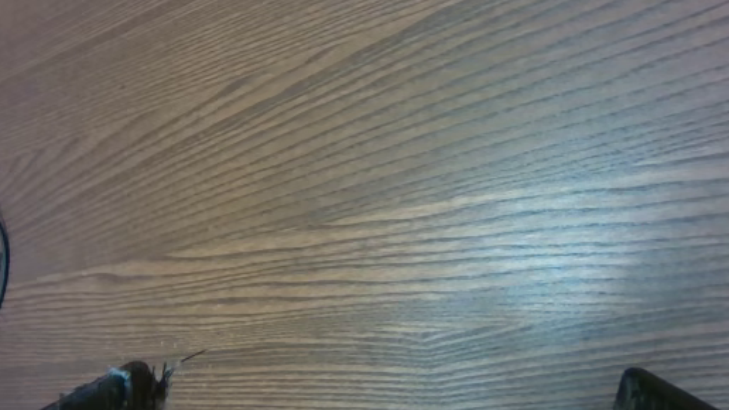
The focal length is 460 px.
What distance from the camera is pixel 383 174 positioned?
0.928ft

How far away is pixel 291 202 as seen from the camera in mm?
309

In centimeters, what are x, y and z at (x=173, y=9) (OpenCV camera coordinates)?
(-15.8, -16.2, 39.5)

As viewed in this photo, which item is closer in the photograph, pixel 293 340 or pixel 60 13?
pixel 293 340

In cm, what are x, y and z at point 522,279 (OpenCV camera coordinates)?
(8.4, 3.9, 23.7)

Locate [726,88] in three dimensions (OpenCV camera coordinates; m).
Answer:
(0.175, -0.056, 0.210)

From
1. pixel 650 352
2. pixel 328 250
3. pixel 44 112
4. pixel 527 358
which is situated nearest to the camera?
pixel 650 352

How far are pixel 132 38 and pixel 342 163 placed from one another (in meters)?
0.248

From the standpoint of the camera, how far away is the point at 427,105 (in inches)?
10.93

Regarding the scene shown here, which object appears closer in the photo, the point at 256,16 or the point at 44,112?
the point at 256,16

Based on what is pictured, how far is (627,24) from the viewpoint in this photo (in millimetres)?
235

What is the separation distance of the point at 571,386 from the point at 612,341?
3.0 cm

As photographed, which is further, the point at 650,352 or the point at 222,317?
the point at 222,317

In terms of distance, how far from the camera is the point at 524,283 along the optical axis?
23.6 cm

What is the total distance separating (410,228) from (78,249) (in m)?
0.296

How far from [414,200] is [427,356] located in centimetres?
9.0

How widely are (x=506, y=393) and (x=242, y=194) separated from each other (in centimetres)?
21.5

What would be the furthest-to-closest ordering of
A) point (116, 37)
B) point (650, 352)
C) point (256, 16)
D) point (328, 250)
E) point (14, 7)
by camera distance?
point (14, 7)
point (116, 37)
point (256, 16)
point (328, 250)
point (650, 352)

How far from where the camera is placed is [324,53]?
0.318m

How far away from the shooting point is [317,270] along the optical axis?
29.2 centimetres

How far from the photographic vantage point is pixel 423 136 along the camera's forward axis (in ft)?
0.904

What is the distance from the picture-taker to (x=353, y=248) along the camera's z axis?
283mm
